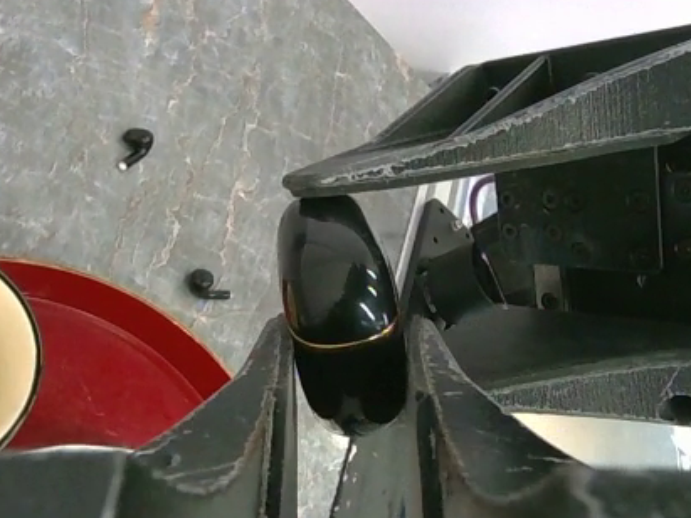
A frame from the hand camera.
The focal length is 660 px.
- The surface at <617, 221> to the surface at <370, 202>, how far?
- About 41.6 cm, straight-line.
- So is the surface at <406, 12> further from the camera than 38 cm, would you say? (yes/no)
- Yes.
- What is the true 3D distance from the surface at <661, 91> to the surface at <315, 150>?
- Close to 43.1 cm.
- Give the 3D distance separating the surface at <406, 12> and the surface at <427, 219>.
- About 25.5 cm, straight-line.
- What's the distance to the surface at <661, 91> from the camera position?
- Roughly 13.0 cm.
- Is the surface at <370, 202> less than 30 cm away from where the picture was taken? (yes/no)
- No.
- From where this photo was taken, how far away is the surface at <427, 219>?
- I'd estimate 61.2 cm.
